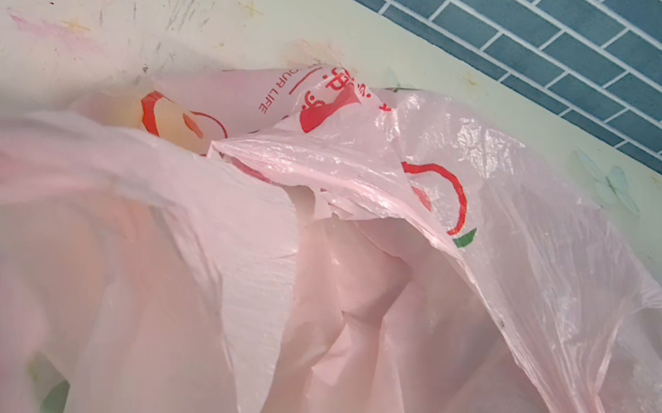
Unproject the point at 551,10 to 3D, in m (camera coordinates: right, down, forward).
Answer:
(0.279, -0.242, 0.691)

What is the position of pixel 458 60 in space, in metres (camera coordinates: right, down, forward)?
(0.167, -0.189, 0.702)

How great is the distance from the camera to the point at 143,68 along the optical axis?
0.380m

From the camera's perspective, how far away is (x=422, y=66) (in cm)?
64.4

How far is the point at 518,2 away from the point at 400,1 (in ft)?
0.489

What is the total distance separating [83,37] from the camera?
358 mm

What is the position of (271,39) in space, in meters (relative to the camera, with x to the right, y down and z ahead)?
(-0.066, -0.165, 0.495)

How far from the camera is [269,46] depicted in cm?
48.7

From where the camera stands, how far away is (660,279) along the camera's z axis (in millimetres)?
724

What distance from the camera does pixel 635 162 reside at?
875mm

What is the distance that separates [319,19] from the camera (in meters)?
0.562

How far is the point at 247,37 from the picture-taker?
0.475m

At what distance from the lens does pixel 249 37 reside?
47.7cm
